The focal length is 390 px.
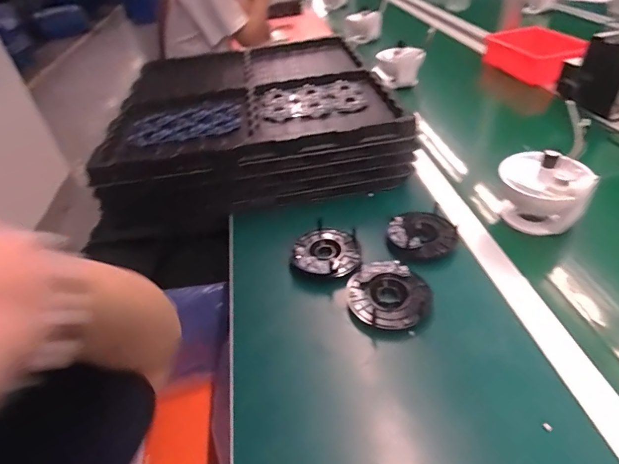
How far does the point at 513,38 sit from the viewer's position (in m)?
1.18

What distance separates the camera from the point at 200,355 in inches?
32.37

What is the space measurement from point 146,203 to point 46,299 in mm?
552

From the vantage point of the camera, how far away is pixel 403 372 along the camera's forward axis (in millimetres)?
435

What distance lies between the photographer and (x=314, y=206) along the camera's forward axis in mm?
704

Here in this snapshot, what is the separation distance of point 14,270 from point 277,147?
53.0cm

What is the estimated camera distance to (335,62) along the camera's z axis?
3.635 ft

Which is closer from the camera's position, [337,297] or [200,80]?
[337,297]

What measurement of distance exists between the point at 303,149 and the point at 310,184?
0.07m

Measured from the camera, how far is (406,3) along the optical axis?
5.189ft

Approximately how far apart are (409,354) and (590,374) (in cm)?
18.3

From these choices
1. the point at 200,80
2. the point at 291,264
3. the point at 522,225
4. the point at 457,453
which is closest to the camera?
the point at 457,453

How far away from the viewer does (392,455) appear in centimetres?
36.8

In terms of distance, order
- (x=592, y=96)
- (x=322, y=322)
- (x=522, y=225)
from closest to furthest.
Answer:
1. (x=322, y=322)
2. (x=522, y=225)
3. (x=592, y=96)

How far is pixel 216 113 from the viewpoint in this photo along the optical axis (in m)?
0.78

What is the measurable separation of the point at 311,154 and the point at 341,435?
16.56 inches

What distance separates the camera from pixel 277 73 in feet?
3.31

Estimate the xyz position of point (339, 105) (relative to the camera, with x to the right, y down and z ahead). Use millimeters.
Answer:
(60, -249, 765)

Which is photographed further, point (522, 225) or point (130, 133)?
point (130, 133)

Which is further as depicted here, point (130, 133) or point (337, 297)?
point (130, 133)

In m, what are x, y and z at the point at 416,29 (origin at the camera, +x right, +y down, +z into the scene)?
(0.443, -0.836, 1.606)

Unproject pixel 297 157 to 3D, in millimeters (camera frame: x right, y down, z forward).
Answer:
(-20, -124, 644)

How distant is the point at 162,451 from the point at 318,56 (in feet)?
3.42
